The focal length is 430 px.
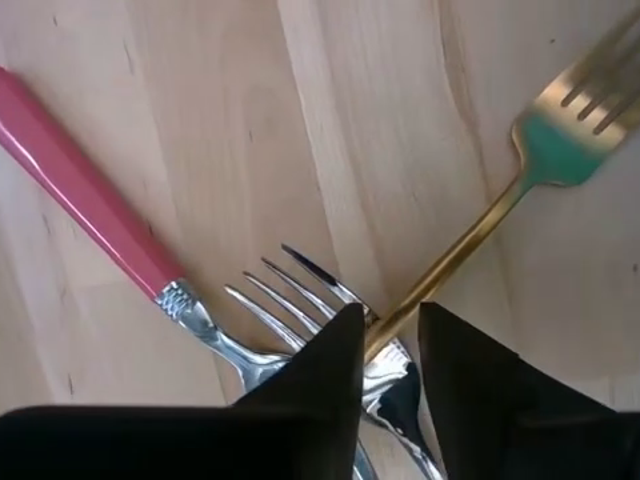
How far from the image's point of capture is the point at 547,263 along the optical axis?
11.4 cm

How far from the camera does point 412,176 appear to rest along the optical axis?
0.400 ft

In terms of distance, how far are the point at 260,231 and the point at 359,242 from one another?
3.1 cm

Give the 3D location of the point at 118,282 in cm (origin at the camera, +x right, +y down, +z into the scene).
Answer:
(-6.7, 1.4, 14.9)

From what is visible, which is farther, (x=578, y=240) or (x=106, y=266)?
(x=106, y=266)

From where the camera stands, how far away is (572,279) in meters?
0.113

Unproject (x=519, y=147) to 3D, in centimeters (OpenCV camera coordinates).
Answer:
(5.4, -2.5, 11.3)

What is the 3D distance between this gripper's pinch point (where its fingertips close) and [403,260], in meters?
0.023

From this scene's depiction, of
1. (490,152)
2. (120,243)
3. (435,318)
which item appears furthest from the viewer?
(120,243)

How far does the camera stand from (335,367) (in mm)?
70

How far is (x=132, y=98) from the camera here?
141 mm

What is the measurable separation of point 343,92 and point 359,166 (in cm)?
2.2

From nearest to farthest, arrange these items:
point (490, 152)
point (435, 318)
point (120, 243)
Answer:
point (435, 318) → point (490, 152) → point (120, 243)

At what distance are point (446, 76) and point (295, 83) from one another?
0.043 metres

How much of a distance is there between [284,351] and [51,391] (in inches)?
3.56

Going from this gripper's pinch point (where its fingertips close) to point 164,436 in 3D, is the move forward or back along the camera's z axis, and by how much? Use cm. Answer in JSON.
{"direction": "back", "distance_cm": 7.2}

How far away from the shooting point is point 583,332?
4.47 inches

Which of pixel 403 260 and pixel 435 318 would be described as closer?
pixel 435 318

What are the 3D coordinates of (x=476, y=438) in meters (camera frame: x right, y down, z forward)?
(0.025, 0.032, 0.067)

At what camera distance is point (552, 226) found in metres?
0.113

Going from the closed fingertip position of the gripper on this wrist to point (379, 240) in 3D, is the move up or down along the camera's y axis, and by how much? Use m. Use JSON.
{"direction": "up", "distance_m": 0.020}

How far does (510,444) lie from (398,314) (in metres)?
0.068

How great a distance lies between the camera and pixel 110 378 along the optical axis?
153 millimetres

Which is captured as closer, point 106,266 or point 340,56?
point 340,56

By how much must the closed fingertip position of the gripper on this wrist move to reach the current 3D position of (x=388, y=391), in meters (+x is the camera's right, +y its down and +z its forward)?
(0.002, 0.023, 0.014)

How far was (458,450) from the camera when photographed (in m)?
0.075

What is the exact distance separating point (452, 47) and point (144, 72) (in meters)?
0.094
